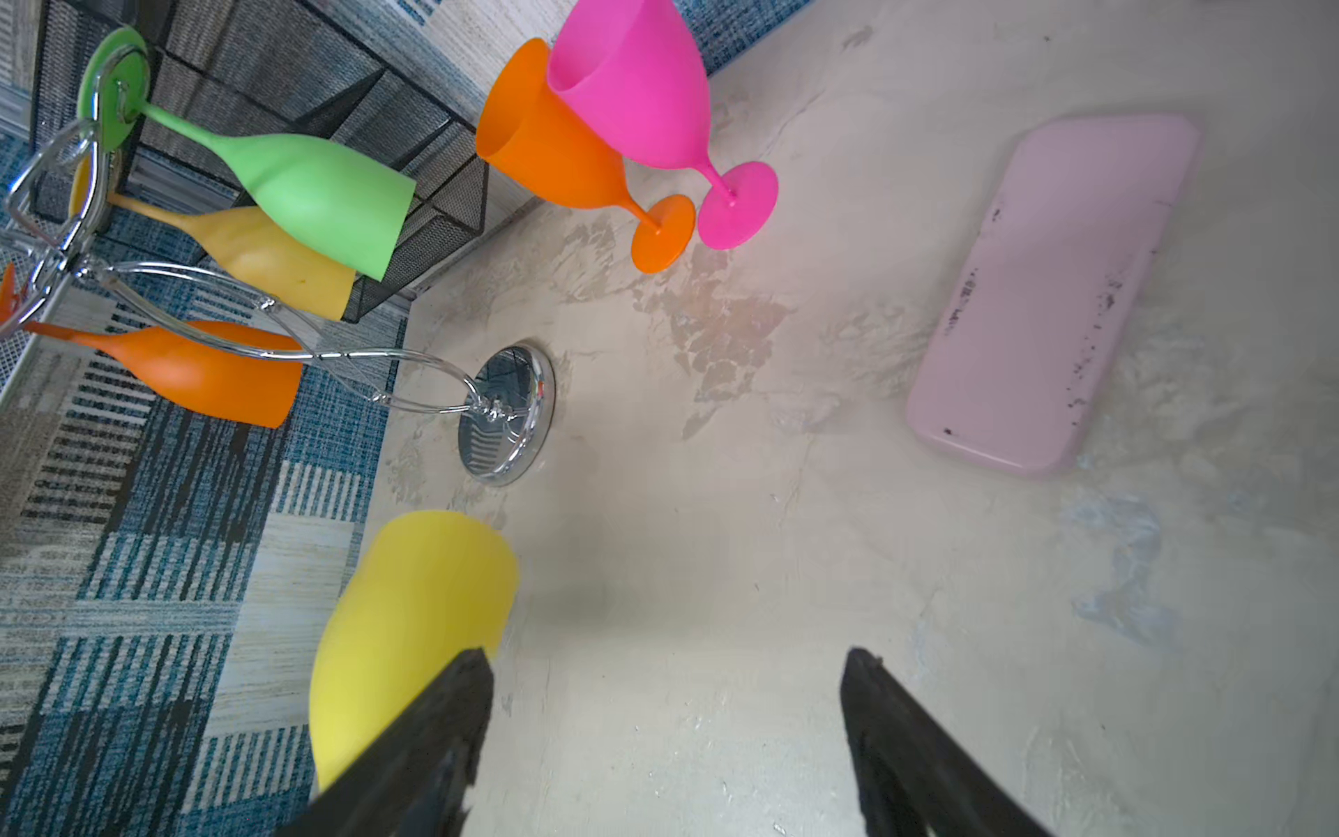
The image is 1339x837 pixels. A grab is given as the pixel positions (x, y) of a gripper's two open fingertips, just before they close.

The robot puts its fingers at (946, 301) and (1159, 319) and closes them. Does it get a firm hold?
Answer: Yes

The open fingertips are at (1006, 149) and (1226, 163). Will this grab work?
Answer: No

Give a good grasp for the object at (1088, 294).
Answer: [[945, 293], [1162, 323]]

